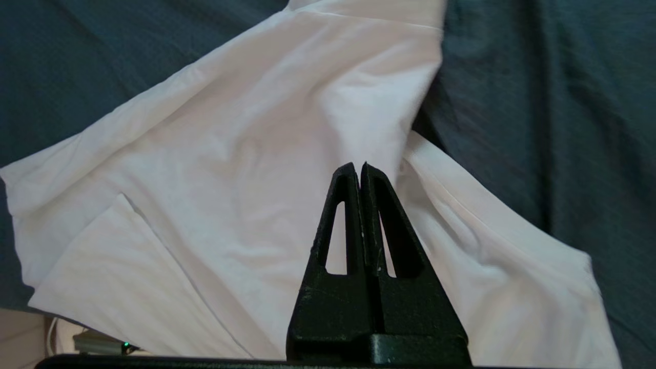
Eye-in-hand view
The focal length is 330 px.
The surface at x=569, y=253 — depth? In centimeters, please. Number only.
22.2

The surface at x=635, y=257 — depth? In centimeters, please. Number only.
21.8

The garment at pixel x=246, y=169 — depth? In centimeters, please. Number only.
30.4

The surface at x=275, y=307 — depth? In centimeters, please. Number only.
29.3

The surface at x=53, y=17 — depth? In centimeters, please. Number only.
37.7

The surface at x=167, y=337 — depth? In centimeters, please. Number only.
34.3

